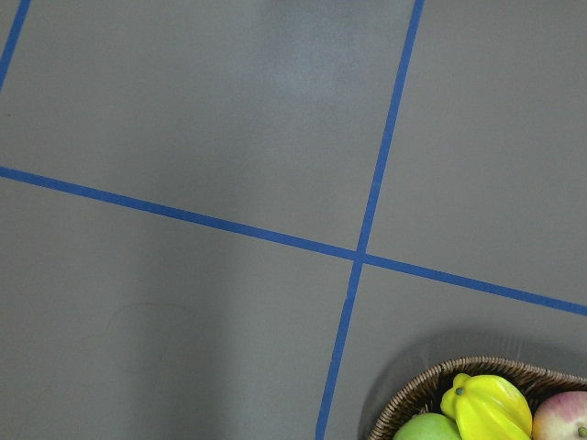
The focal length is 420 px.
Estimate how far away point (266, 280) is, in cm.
43.0
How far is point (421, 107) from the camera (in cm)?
45.5
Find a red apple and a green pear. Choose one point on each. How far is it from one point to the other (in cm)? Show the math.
Red apple: at (561, 416), depth ≈ 38.4 cm
Green pear: at (428, 425), depth ≈ 38.6 cm
Gap across the image ≈ 12.2 cm
Depth gap = 38.6 − 38.4 = 0.2 cm
Total distance = √(gap across the image² + depth gap²) = √(12.2² + 0.2²) = 12.2 cm
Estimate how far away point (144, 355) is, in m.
0.416
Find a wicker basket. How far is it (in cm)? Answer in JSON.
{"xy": [420, 396], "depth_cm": 41.5}
